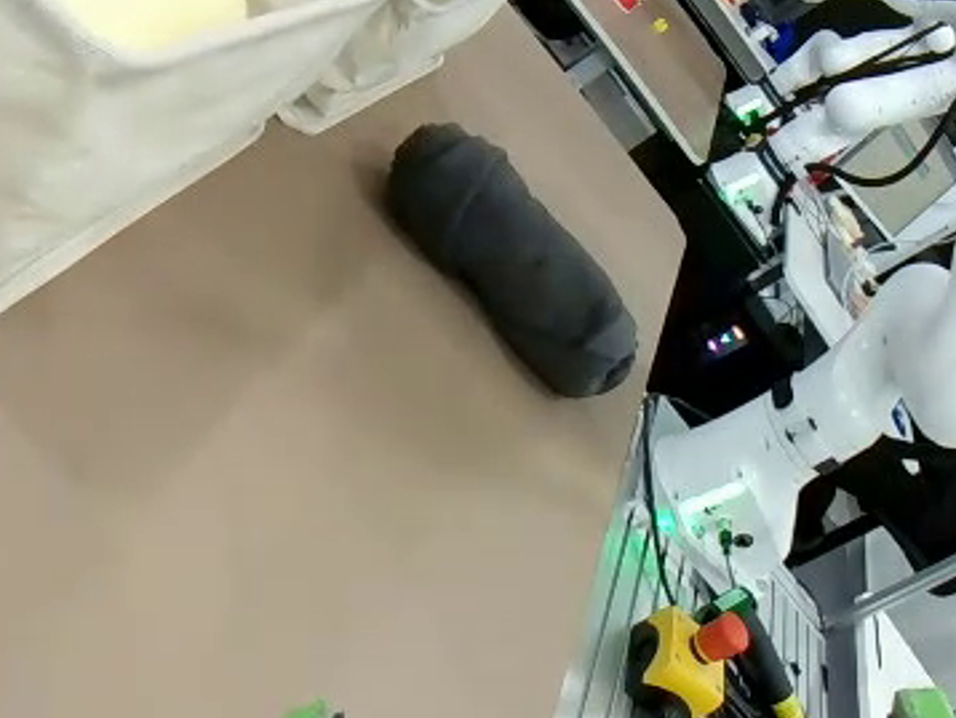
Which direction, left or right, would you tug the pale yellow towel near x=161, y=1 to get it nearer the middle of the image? Right
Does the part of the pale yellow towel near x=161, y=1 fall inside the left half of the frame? Yes
